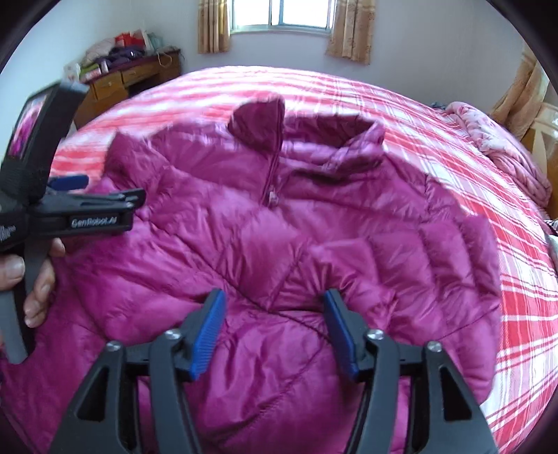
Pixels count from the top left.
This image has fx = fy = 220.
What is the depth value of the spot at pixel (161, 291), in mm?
I'd say 119 mm.
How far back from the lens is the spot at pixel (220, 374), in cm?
9.2 cm from the camera.
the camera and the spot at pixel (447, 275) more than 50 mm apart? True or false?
true
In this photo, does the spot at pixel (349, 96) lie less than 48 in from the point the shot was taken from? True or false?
true
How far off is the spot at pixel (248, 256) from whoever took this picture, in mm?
That's 141 mm.
